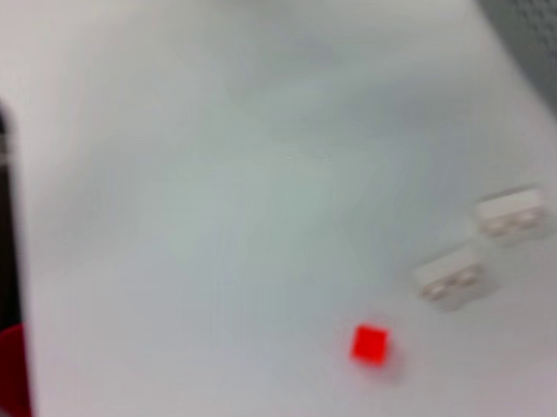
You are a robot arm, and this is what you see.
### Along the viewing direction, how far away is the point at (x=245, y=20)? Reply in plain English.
The image puts the point at (x=245, y=20) at a depth of 39.0 cm.

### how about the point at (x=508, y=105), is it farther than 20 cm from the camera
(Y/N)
Y.

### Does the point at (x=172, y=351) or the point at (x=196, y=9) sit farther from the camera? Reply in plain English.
Of the point at (x=172, y=351) and the point at (x=196, y=9), the camera is farther from the point at (x=196, y=9).

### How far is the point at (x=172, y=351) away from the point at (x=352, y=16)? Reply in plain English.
Between the point at (x=172, y=351) and the point at (x=352, y=16), the distance is 24.1 cm.

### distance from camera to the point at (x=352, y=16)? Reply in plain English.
The image puts the point at (x=352, y=16) at a depth of 37.9 cm.

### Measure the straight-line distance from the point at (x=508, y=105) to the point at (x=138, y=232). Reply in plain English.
The distance from the point at (x=508, y=105) to the point at (x=138, y=232) is 22.8 cm.

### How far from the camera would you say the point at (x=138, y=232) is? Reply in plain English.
The camera's distance to the point at (x=138, y=232) comes out to 33.3 cm.

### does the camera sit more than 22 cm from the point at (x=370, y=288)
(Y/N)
Y.

